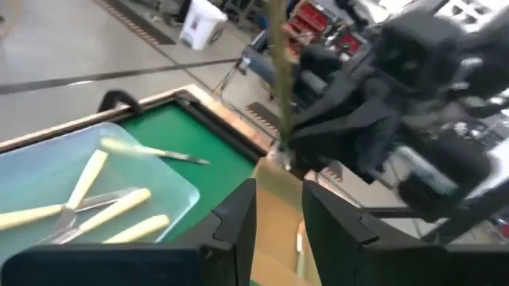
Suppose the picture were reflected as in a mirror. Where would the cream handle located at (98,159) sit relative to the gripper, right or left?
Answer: right
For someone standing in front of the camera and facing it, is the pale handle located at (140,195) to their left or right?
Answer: right
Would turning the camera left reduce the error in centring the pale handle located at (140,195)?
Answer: yes
